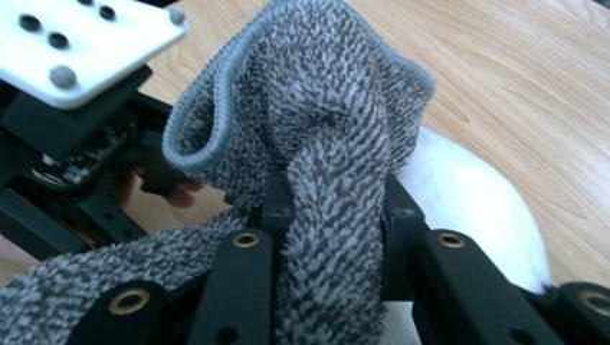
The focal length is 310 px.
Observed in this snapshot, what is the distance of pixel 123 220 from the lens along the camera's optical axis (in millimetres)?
125

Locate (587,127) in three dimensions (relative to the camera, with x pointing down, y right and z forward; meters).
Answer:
(-0.034, 0.214, 0.234)

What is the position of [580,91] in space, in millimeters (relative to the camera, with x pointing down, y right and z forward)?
(-65, 221, 249)

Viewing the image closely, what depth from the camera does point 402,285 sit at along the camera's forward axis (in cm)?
7.6

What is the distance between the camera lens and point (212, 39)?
0.317m

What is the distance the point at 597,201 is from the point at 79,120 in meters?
0.293

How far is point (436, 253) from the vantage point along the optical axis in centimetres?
6.7

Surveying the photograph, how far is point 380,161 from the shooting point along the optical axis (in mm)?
80

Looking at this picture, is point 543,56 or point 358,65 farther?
point 543,56

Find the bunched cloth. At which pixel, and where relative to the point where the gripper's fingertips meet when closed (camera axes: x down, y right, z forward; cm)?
(324,122), offset (-2.0, -0.4, -3.0)

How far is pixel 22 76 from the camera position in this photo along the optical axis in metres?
0.084

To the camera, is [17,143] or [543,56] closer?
[17,143]

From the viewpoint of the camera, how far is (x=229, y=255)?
2.55 inches

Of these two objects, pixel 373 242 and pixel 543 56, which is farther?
pixel 543 56

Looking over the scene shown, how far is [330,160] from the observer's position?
79 millimetres

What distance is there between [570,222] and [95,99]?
271 millimetres

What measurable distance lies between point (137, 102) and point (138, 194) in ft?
0.387

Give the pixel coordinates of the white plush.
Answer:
[466, 200]

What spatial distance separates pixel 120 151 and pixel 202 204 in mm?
103
